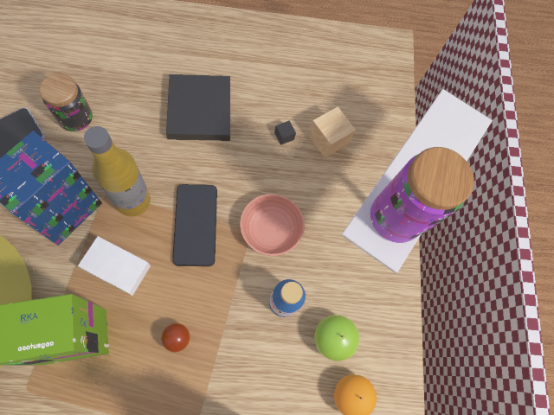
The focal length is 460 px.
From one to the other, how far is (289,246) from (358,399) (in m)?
0.254

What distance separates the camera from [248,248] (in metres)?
0.783

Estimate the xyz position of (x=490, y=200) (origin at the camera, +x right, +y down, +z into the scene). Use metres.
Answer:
(0.350, -0.012, 0.764)

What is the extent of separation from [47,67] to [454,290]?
0.857m

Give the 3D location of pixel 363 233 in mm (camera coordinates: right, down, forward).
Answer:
(114, 33, 609)

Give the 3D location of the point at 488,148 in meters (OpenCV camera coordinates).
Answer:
(0.357, -0.100, 0.786)

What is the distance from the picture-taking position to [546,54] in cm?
190.9

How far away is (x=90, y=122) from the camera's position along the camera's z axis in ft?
2.697

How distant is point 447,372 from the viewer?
2.789 ft

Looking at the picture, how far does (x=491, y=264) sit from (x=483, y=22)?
1.459 feet

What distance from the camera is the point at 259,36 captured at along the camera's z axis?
0.924m

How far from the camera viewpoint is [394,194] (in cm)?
52.3

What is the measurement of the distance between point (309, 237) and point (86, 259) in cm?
36.3

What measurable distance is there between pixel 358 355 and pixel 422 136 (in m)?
0.358

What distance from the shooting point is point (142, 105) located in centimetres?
85.0

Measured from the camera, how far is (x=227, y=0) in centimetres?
184.0

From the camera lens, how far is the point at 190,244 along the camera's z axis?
0.766 metres
